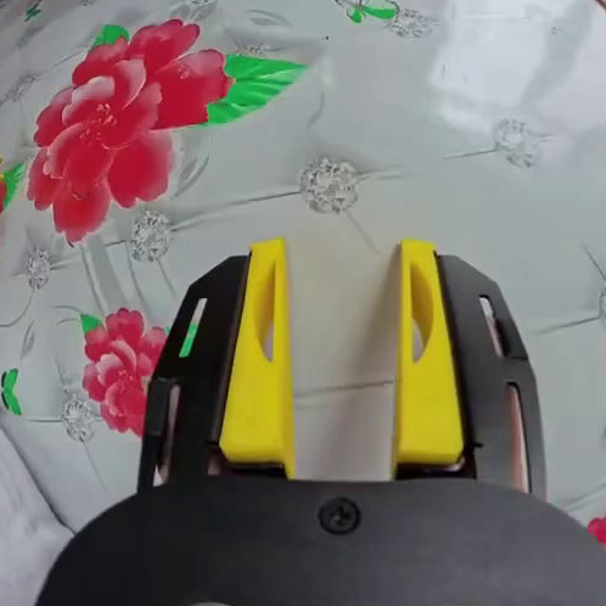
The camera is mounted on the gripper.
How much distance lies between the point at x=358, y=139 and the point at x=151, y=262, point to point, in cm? About 14.9 cm.
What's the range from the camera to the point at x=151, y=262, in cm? About 20.4 cm.
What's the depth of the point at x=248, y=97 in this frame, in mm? About 199 mm.
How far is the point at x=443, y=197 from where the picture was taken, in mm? About 172 mm.
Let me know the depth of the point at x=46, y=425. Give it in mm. About 217 mm.
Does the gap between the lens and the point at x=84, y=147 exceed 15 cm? Yep.
